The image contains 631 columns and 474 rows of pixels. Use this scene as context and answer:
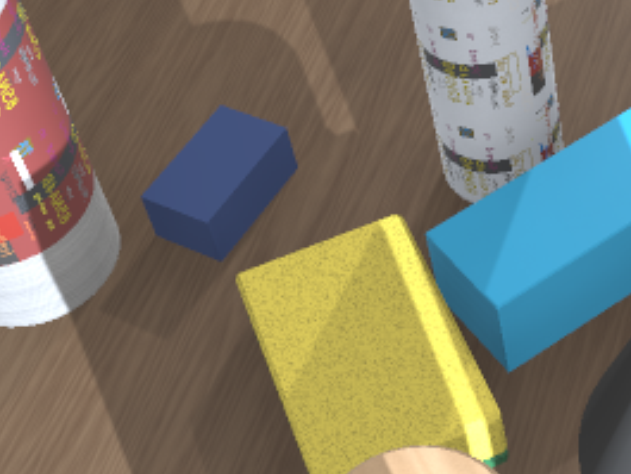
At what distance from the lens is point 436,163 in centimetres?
72.4

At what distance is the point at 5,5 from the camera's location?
613 mm

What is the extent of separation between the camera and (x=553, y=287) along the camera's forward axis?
623 millimetres

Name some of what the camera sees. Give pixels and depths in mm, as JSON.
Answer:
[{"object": "box", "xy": [555, 241], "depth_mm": 627}, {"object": "block", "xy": [220, 182], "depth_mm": 705}]

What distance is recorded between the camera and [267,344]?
2.089 ft

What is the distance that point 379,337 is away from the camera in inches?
24.73

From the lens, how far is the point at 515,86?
25.31 inches
